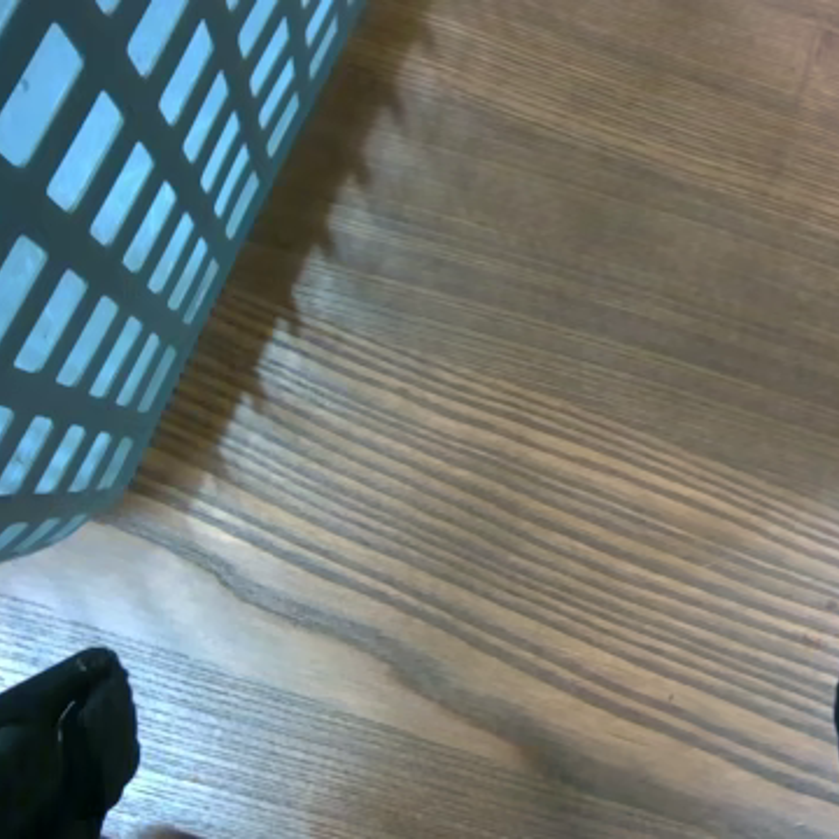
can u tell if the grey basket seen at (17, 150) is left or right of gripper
left
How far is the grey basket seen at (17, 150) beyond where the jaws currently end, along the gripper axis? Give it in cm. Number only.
8.6
